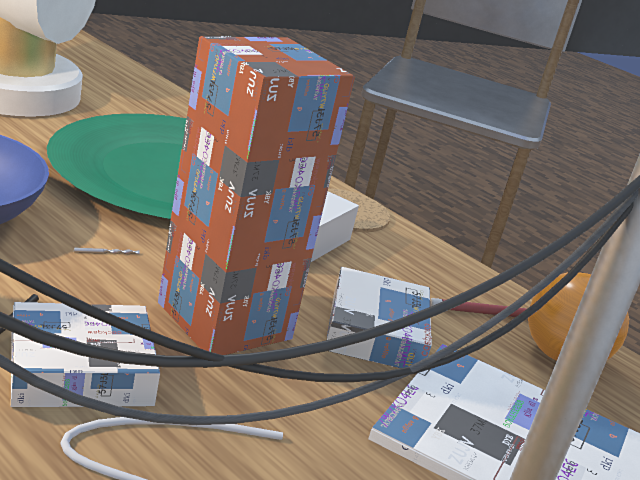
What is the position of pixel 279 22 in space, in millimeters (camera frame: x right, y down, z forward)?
(-192, -1034, 4331)

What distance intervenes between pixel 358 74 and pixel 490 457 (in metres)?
3.453

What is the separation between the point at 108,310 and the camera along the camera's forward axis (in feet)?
2.000

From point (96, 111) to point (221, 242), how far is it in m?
0.454

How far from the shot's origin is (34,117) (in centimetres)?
93.7

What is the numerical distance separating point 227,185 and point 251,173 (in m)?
0.023

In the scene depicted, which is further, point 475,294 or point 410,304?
point 410,304

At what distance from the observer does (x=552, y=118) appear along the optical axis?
397.0 cm

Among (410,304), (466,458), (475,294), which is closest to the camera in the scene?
(475,294)

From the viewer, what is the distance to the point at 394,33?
15.322 feet

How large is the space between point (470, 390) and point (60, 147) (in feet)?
1.484

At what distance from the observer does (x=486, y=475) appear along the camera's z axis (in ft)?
1.868

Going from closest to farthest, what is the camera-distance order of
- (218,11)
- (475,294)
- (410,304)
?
(475,294) < (410,304) < (218,11)

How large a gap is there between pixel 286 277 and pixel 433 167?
252.5 cm

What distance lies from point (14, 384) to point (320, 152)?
9.38 inches

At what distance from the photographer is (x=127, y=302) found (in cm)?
67.3

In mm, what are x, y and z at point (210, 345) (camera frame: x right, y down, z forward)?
(-75, 73, 627)

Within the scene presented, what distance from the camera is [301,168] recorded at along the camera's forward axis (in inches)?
23.46

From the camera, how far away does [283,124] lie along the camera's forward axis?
0.568 metres

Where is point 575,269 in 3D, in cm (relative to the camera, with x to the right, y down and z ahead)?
(11.1, 1.3, 39.4)

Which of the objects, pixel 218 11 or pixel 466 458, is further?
pixel 218 11

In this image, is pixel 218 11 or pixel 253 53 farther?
pixel 218 11

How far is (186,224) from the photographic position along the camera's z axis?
633mm
